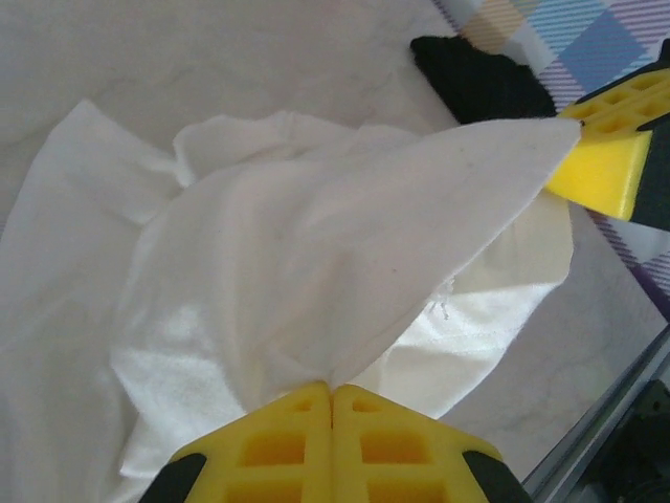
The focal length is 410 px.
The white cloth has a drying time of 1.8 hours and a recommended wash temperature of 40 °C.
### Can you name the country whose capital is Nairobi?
Kenya

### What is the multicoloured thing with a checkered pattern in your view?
It is a piece of patterned fabric.

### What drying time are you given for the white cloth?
1.8 hours

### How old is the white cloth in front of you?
Can't tell from the photo

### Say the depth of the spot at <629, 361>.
483 mm.

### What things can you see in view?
White cloth, black cloth, checkered fabric, yellow-and-black grippers

